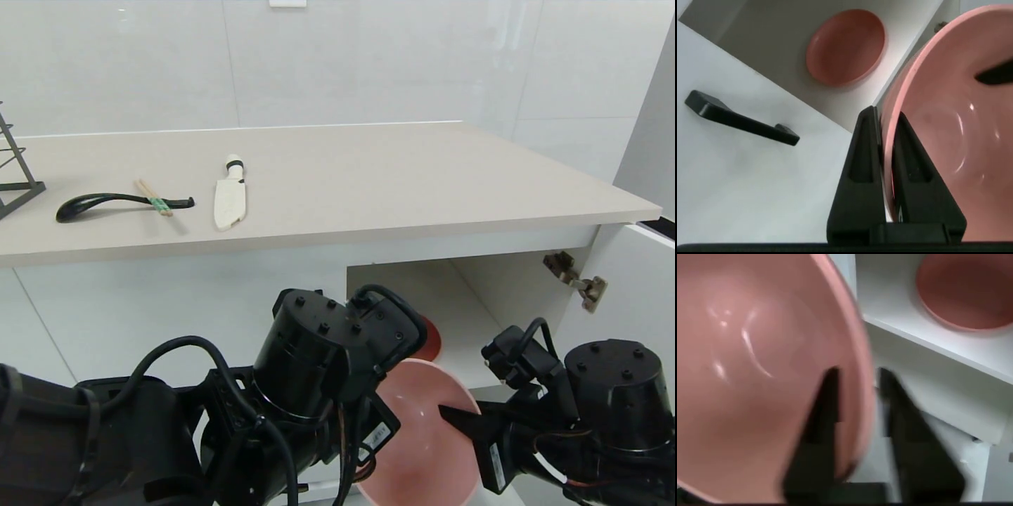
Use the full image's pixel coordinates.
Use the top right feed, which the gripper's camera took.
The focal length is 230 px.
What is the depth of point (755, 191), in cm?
25.6
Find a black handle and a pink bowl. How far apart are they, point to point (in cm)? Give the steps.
Black handle: at (741, 119), depth ≈ 18.2 cm
Pink bowl: at (993, 140), depth ≈ 18.5 cm
Difference in the image plane ≈ 20.2 cm
Depth difference = 18.5 − 18.2 = 0.3 cm
Distance = √(difference in the image plane² + depth difference²) = √(20.2² + 0.3²) = 20.2 cm
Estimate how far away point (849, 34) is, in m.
0.458
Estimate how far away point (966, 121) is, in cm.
18.5
